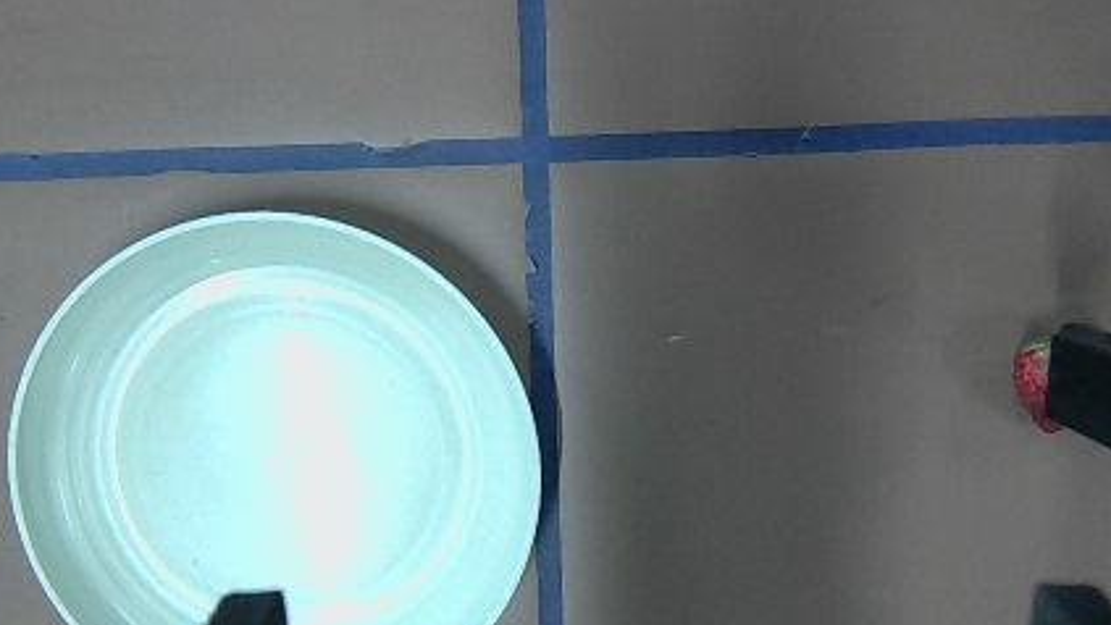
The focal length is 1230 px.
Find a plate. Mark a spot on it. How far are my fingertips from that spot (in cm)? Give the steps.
Where the fingertips would meet: at (656, 624), depth ≈ 15.9 cm
Plate: at (263, 403), depth ≈ 46.6 cm
Ahead = object depth − fingertip depth = 46.6 − 15.9 = 30.7 cm
Right of the fingertips ≈ -12.7 cm
Down from the fingertips ≈ -0.9 cm
Distance = √(ahead² + right² + down²) = √(30.7² + (-12.7)² + (-0.9)²) = 33.2 cm
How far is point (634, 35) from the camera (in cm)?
44.2
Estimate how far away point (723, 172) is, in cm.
45.1
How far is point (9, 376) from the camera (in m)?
0.470
